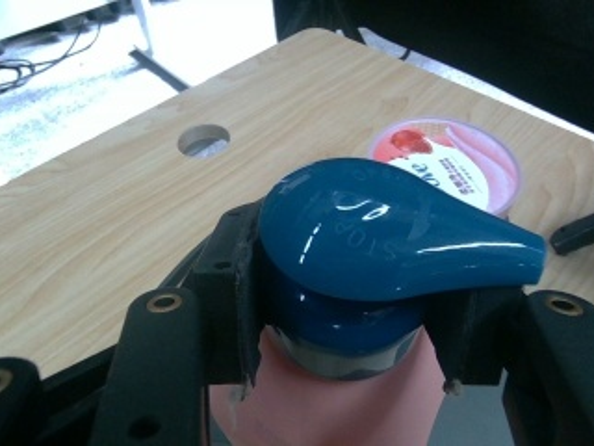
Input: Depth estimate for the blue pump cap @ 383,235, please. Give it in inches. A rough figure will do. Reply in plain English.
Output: In this image, the depth of the blue pump cap @ 383,235 is roughly 3 in.
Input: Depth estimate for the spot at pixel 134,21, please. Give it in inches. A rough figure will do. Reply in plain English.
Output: In this image, the depth of the spot at pixel 134,21 is roughly 75 in.
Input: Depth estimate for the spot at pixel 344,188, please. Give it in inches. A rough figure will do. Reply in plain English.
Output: In this image, the depth of the spot at pixel 344,188 is roughly 3 in.
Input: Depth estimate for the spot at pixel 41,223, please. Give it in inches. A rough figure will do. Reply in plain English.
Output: In this image, the depth of the spot at pixel 41,223 is roughly 13 in.
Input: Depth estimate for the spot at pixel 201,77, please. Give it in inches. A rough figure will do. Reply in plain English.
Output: In this image, the depth of the spot at pixel 201,77 is roughly 61 in.
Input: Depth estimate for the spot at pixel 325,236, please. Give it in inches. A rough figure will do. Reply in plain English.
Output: In this image, the depth of the spot at pixel 325,236 is roughly 3 in.
